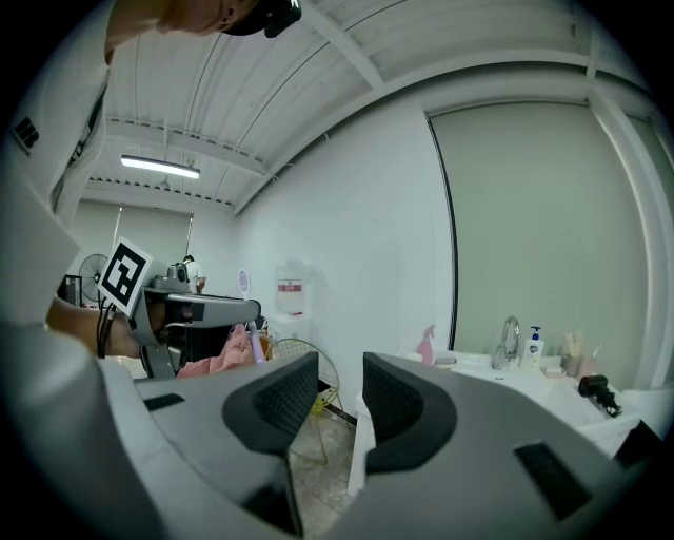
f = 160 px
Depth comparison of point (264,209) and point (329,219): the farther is point (264,209).
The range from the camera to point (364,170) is 1.1 metres.
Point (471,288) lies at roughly 0.8 metres from the camera.
